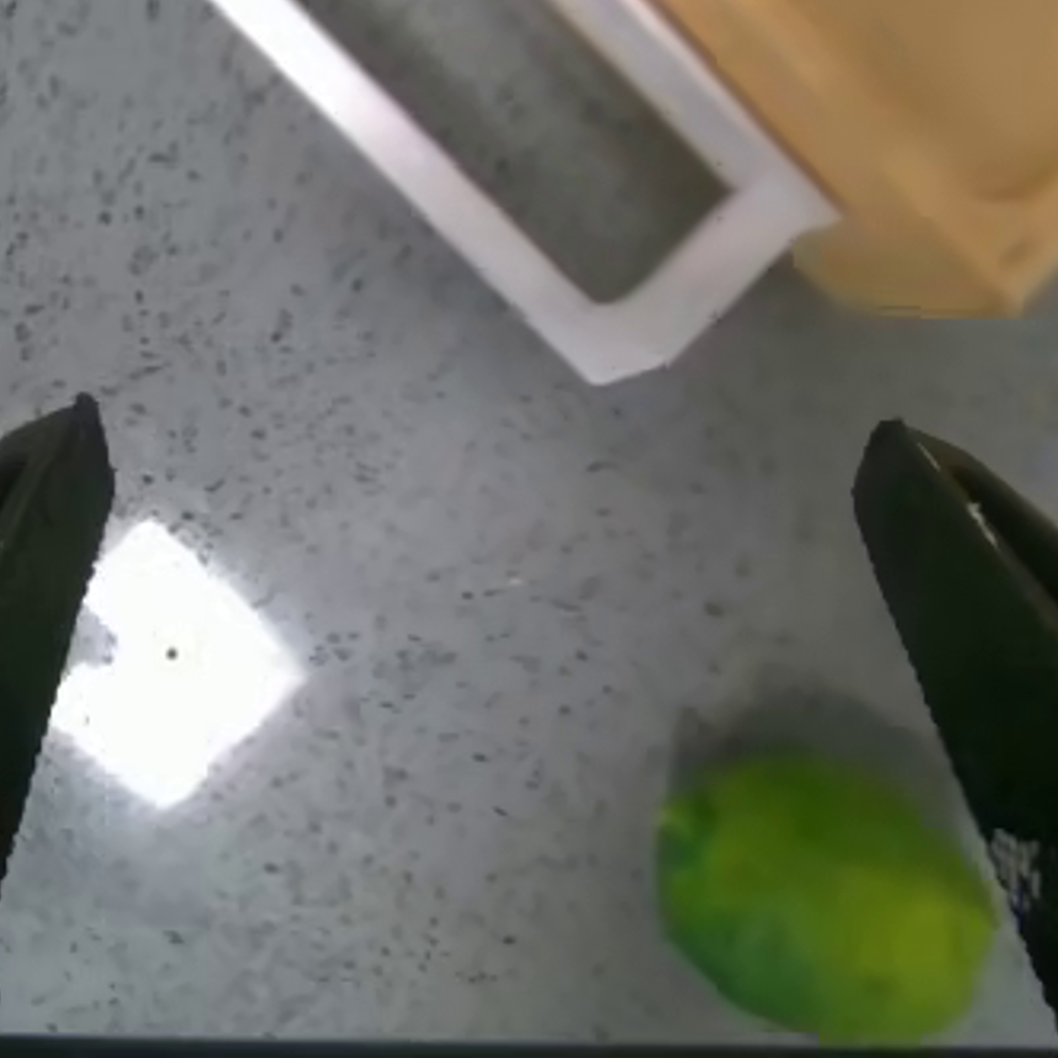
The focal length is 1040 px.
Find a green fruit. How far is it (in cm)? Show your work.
Pixel: (826, 903)
Edges: (657, 844), (987, 954)
Apparent span = sqrt((987 - 657)^2 + (954 - 844)^2) = 348 px
Real span ≈ 7.6 cm
Depth = focal length * real span / apparent span = 1040 * 7.6 / 348 = 22.7 cm
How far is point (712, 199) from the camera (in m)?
0.251
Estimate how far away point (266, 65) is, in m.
0.244
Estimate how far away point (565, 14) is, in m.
0.243
